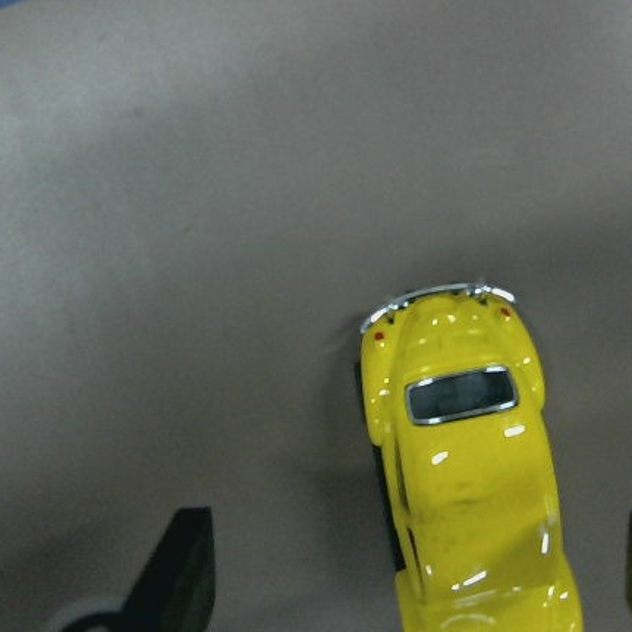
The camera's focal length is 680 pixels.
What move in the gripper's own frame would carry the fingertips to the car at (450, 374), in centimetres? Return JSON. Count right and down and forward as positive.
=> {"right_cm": 0.9, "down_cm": -3.5, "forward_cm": 0.8}
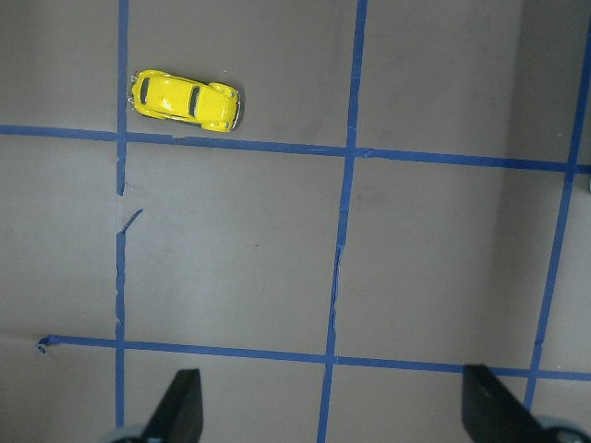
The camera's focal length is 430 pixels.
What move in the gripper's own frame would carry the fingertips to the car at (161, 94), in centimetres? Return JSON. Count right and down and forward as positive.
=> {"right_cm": -14.7, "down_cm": -15.8, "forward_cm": 27.6}
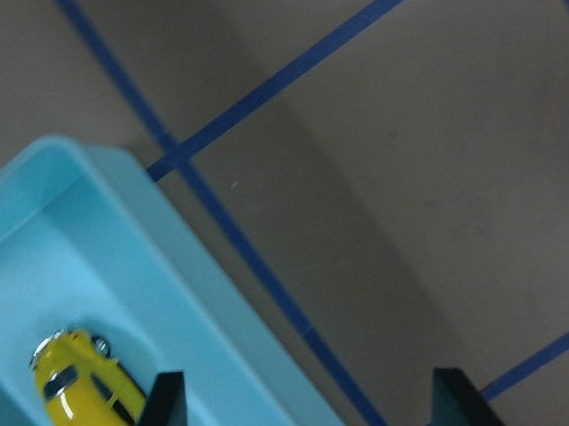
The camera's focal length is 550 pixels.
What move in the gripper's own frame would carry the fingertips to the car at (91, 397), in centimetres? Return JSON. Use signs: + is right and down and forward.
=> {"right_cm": -11.3, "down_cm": 7.3, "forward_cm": 15.3}
